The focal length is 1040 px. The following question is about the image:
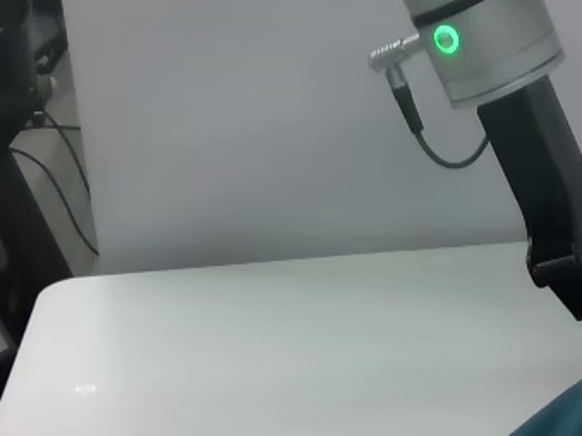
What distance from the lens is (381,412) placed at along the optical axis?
604mm

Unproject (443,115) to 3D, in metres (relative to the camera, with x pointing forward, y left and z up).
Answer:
(0.778, -0.114, 0.076)

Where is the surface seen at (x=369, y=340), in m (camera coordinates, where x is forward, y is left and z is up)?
(0.685, -0.052, -0.081)

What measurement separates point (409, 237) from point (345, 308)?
119 millimetres

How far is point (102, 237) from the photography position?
829 mm

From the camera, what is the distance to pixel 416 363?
2.142 ft

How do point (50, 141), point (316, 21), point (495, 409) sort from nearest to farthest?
point (495, 409) < point (316, 21) < point (50, 141)

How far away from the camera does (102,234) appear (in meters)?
0.827

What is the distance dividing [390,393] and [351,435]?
0.158ft

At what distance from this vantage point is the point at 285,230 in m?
0.821

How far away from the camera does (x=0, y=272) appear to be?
1.798 meters

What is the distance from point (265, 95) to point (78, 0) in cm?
14.8

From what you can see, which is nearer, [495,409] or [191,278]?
[495,409]

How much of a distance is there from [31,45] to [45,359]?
91.8 cm

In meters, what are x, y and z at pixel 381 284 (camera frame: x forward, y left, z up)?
(0.758, -0.067, -0.048)

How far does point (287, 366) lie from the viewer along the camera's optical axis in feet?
2.172

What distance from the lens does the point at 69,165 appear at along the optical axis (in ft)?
6.009

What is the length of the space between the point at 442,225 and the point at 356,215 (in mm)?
68

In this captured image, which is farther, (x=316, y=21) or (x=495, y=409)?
(x=316, y=21)

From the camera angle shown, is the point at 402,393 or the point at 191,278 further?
the point at 191,278

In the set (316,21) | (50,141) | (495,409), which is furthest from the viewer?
(50,141)

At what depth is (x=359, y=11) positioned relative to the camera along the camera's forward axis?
74.3cm

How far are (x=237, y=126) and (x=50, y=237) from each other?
3.643 ft
